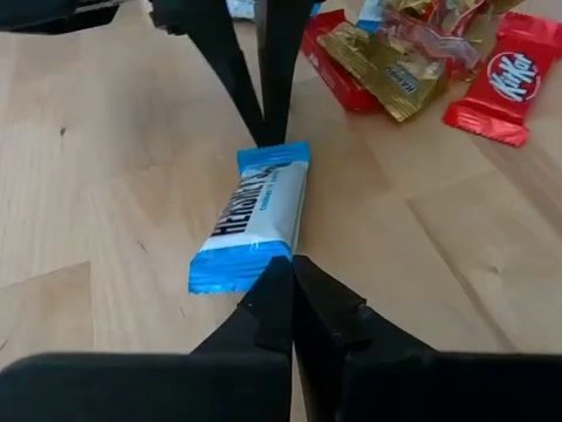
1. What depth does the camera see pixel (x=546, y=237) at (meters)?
About 0.158 meters.
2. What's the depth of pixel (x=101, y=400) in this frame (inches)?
About 1.4 inches.
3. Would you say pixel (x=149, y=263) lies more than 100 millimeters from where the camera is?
Yes.
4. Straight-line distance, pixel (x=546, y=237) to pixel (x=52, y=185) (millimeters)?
About 227 millimeters.
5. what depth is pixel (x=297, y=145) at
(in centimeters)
About 17.3 centimeters.
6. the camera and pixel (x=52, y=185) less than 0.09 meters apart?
No.
